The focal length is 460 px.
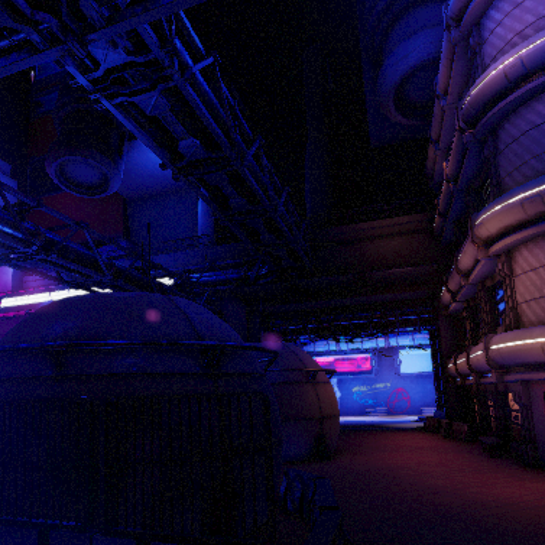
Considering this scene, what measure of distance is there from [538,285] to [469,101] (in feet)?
24.3

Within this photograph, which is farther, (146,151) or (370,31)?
(146,151)

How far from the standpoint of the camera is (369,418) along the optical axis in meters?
46.7

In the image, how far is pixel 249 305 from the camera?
36.2m

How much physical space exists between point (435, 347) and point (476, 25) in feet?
84.7

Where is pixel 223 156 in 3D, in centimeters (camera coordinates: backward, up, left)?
(-1645, 389, 183)

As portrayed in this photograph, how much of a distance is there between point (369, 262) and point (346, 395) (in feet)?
77.1

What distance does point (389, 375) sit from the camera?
5277cm

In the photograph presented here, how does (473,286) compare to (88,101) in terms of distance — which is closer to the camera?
(473,286)

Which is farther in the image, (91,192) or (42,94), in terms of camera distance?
(42,94)

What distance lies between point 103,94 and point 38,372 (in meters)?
8.02

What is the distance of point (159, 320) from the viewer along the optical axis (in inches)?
359

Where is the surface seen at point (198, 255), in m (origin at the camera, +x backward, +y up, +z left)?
(-38.82, 1.31, 6.42)

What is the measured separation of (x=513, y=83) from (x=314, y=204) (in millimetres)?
20995

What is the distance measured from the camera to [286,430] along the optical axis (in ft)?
60.3

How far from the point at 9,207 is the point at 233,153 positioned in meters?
8.09

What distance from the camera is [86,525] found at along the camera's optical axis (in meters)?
5.58

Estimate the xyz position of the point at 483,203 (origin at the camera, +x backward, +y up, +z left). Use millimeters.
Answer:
(-23733, 2996, -9494)

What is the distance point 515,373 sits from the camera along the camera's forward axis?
17.0m

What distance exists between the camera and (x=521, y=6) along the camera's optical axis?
1883 cm

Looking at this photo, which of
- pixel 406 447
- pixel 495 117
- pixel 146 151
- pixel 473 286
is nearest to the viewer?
pixel 495 117

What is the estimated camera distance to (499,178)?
1929 cm

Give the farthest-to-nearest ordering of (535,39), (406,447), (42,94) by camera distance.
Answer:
(42,94)
(406,447)
(535,39)
